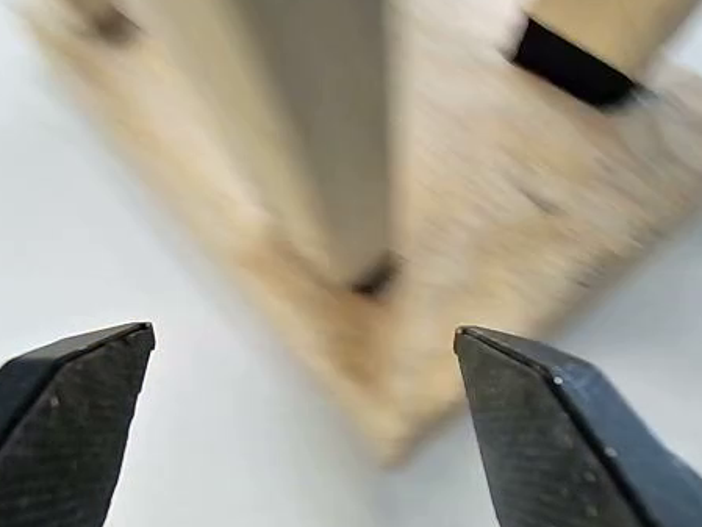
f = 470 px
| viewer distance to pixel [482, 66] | 193mm |
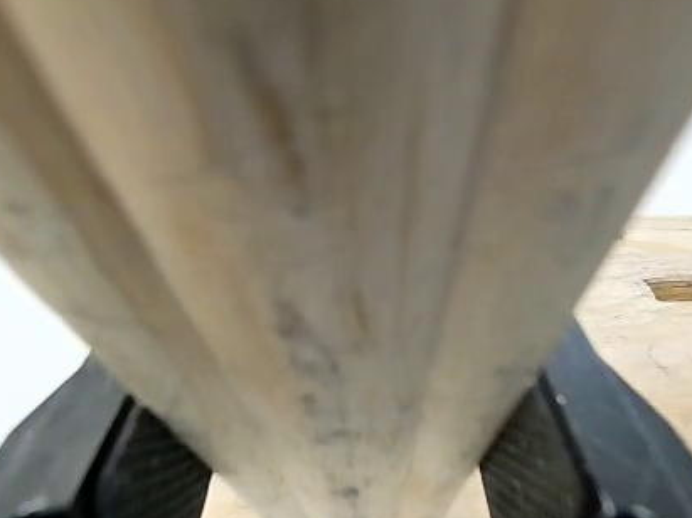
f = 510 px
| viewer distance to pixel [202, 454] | 71mm |
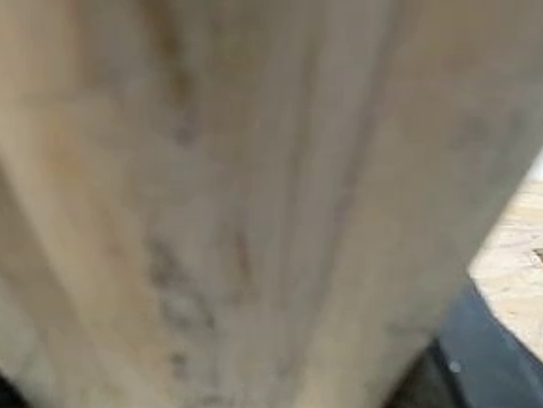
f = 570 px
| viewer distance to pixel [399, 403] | 66mm |
